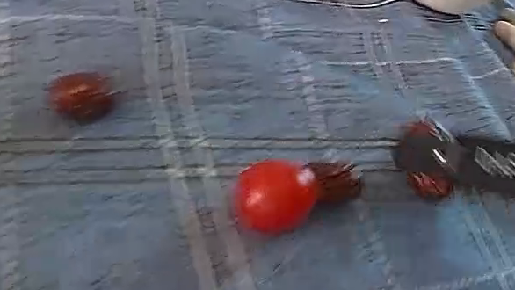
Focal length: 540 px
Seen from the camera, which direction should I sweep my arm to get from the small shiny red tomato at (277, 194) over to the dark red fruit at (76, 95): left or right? left
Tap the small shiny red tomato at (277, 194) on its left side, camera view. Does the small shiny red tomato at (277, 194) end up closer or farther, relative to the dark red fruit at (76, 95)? farther
